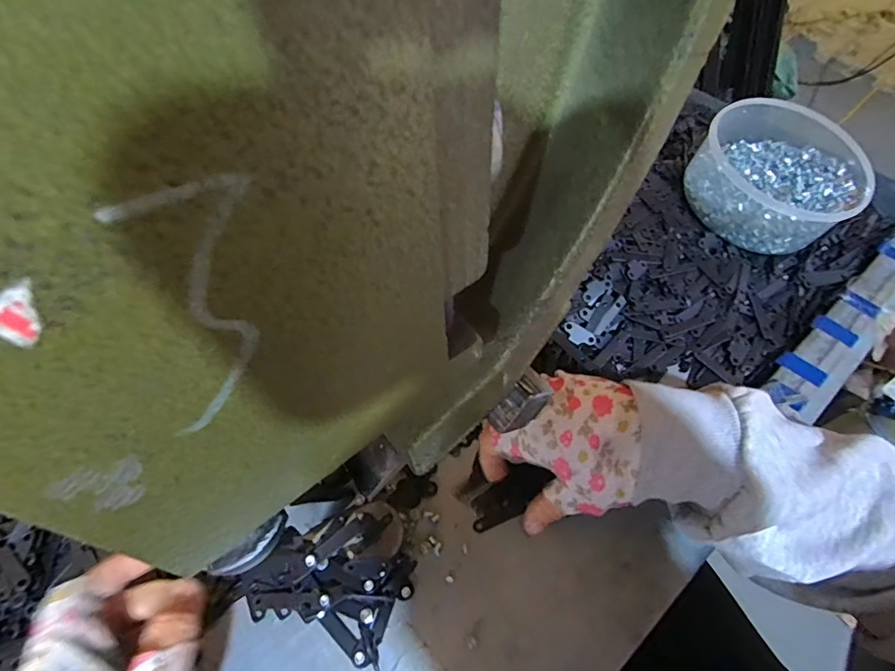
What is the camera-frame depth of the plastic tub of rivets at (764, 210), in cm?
47.8
